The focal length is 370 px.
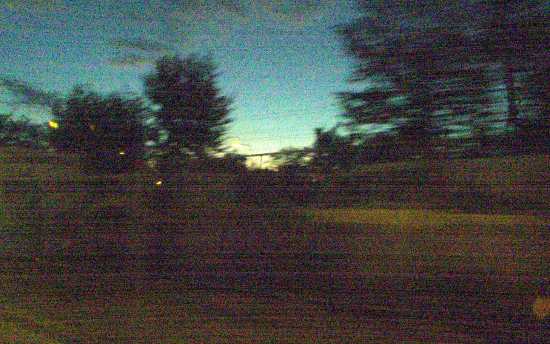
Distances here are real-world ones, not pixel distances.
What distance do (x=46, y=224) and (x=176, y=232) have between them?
11.2 ft

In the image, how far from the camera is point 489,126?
1495cm

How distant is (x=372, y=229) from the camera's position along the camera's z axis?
4.81m

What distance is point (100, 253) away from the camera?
7026mm

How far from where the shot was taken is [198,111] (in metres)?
19.8

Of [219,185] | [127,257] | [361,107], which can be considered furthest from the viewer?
[219,185]

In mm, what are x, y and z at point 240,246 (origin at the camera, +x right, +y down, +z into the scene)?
(-511, 1032, 5313)

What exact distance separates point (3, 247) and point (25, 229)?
4.39 ft

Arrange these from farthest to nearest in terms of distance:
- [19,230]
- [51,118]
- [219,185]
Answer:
[51,118]
[219,185]
[19,230]

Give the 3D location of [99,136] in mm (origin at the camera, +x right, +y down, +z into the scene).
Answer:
(-10117, -1987, 20815)

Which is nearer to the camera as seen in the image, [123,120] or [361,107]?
[361,107]

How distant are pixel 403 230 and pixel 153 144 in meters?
21.5

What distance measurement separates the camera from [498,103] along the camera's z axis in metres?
12.9

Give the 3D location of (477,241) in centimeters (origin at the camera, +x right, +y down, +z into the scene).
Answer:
(215, 71, 407)

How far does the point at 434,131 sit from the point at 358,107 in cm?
316

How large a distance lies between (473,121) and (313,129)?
22908 mm

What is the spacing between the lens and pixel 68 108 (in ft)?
90.9

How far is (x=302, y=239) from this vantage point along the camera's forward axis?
15.9 ft

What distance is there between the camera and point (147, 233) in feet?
20.1

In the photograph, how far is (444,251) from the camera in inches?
168

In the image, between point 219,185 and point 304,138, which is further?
point 304,138

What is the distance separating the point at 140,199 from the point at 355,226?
11.6ft

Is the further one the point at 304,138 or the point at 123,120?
the point at 304,138
